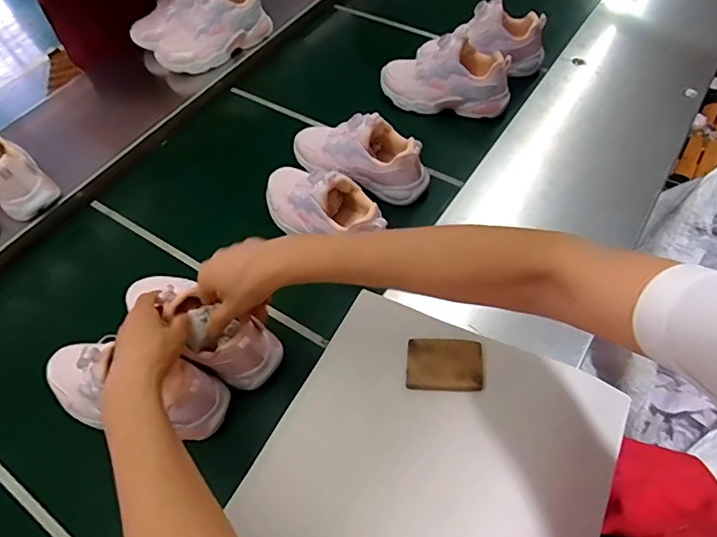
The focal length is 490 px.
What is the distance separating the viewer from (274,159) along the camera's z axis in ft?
3.97

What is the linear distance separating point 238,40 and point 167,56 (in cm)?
12.8

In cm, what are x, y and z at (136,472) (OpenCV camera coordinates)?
(-15.4, 14.3, 35.4)

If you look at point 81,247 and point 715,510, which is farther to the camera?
point 81,247

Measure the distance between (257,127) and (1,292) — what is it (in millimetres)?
611

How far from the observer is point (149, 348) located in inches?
17.14

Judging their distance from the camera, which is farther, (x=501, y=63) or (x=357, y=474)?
(x=501, y=63)

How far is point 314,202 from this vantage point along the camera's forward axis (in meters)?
0.61

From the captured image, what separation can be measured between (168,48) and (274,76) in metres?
0.28

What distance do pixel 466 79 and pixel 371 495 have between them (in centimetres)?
60.3

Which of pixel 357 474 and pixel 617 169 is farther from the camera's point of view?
pixel 617 169

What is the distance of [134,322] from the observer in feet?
1.60

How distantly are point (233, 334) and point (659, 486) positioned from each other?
0.49m

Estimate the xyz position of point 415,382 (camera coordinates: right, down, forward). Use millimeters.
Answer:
(56, 111, 470)

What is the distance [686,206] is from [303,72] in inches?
32.07

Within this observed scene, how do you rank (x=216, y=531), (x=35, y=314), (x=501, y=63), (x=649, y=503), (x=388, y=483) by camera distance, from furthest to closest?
(x=35, y=314) > (x=501, y=63) > (x=649, y=503) > (x=388, y=483) > (x=216, y=531)

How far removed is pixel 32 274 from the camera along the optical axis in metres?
0.82

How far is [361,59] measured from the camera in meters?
1.05

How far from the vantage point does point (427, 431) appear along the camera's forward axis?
1.488 ft

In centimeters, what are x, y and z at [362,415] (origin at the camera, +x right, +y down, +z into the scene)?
(0.5, 13.9, 46.5)

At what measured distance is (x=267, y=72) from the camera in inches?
44.10

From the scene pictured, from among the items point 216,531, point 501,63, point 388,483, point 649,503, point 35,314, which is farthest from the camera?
point 35,314

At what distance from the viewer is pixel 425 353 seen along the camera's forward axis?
0.48 m
